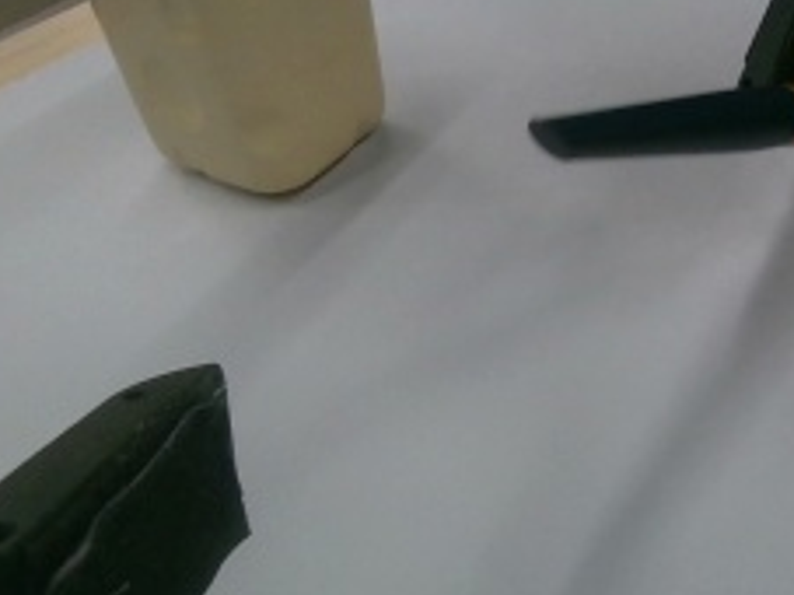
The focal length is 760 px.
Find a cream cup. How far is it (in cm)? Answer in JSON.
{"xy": [236, 43], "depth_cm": 25.7}
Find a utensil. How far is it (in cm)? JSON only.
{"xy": [669, 120], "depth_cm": 18.3}
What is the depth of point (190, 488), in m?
0.08
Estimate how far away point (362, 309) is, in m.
0.27
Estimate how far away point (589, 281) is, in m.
0.27
